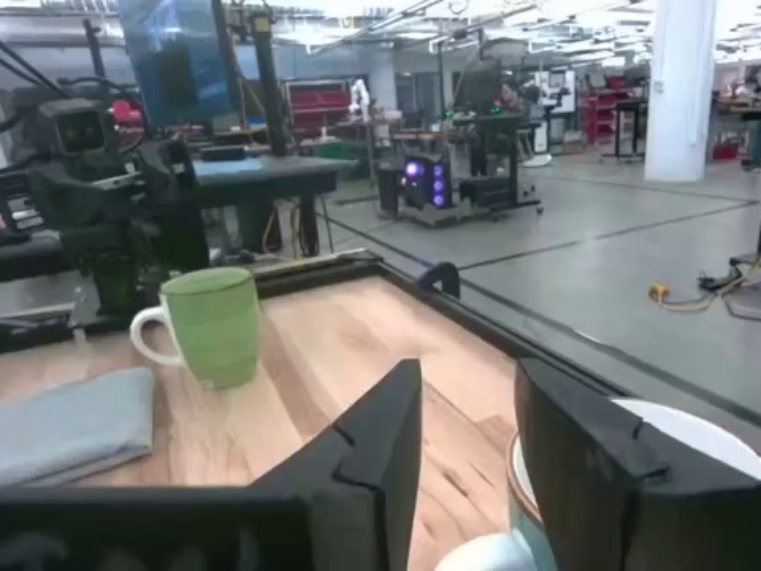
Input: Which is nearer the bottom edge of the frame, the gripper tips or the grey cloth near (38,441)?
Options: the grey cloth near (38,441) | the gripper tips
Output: the grey cloth near (38,441)
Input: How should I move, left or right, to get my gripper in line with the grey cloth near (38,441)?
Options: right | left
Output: left
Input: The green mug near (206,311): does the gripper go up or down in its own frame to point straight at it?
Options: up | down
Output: down
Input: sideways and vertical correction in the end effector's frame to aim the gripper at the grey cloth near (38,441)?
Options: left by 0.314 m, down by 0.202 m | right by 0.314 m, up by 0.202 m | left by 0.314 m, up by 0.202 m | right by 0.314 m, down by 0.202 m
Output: left by 0.314 m, down by 0.202 m
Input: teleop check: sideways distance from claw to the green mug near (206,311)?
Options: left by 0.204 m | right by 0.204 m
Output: left by 0.204 m
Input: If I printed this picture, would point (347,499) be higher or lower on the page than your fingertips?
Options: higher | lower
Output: lower
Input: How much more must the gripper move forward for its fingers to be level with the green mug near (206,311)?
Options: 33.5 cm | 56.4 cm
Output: 33.5 cm
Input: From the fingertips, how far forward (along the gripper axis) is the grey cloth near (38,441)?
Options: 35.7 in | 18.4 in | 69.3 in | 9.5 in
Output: 9.5 in
